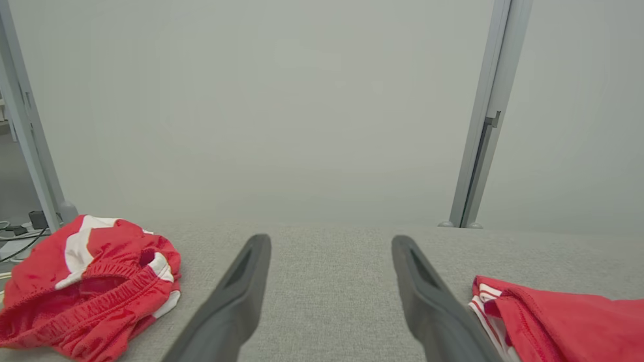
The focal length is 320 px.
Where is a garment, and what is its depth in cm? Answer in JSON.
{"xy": [93, 285], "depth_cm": 26.0}
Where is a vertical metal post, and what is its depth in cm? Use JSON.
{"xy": [0, 45], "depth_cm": 64.1}
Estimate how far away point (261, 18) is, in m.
0.60
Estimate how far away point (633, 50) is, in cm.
59.1
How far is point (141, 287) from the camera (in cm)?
26.3
